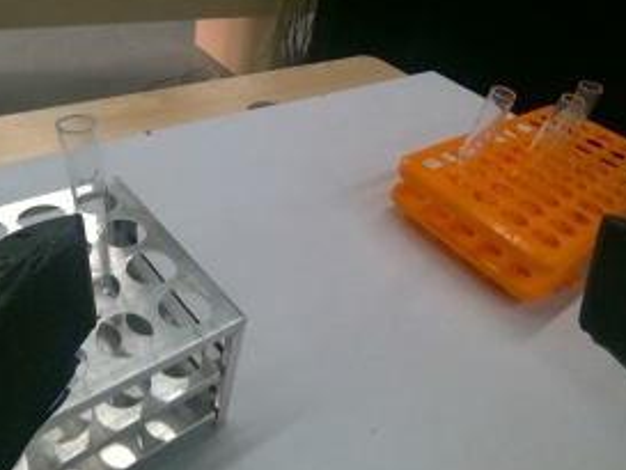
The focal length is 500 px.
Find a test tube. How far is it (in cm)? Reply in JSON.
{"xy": [76, 127], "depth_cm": 19.2}
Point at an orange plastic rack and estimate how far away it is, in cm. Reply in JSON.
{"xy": [512, 209], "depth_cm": 32.0}
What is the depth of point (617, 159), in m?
0.41
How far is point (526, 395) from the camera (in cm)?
26.9
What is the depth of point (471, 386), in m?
0.27
